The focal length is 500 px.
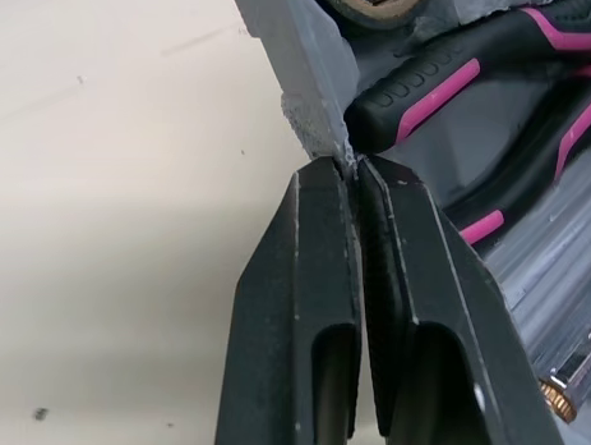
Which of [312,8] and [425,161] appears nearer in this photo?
[312,8]

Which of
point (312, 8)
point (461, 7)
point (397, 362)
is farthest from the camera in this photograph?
point (461, 7)

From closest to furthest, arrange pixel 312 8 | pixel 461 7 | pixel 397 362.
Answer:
pixel 397 362 < pixel 312 8 < pixel 461 7

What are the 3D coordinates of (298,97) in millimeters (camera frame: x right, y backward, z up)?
(0, -96, 24)

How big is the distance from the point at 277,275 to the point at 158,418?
0.291 ft

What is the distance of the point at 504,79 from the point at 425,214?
3.08 inches

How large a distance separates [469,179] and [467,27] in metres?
0.04

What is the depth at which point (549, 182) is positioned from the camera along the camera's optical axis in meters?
0.13

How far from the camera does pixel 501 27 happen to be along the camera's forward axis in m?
0.11

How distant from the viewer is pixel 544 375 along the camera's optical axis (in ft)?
0.40

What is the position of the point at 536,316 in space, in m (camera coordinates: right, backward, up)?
(0.063, -0.129, -0.024)

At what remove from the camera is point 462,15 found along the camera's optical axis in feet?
0.37

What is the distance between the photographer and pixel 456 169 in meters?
0.13

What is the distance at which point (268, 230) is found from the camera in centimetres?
7.2

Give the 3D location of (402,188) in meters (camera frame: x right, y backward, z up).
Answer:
(0.016, -0.076, 0.005)

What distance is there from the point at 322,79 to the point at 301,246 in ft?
0.12

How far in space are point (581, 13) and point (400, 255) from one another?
106 millimetres

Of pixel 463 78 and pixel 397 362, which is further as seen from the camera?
pixel 463 78

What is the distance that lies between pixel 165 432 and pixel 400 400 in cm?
8.8

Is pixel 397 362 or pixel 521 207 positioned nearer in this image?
pixel 397 362

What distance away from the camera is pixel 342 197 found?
0.08 m

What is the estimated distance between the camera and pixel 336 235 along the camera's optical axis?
0.07m

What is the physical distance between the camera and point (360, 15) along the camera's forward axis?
0.10 metres
